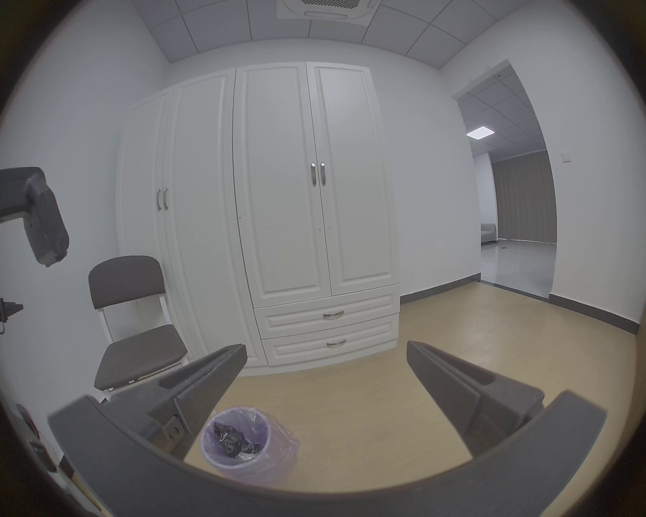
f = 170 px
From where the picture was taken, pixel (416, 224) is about 153.2 cm away.
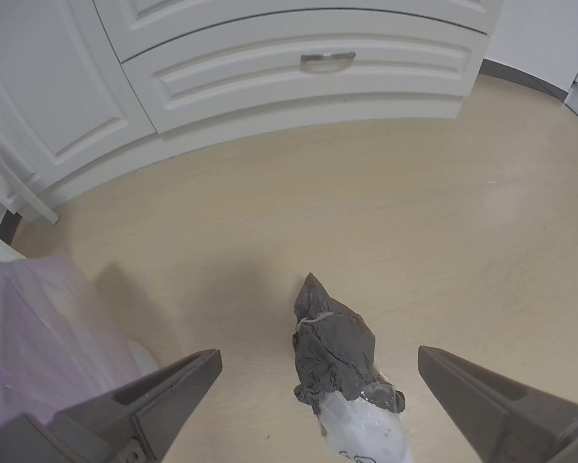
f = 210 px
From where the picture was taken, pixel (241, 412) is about 21.8 cm away.
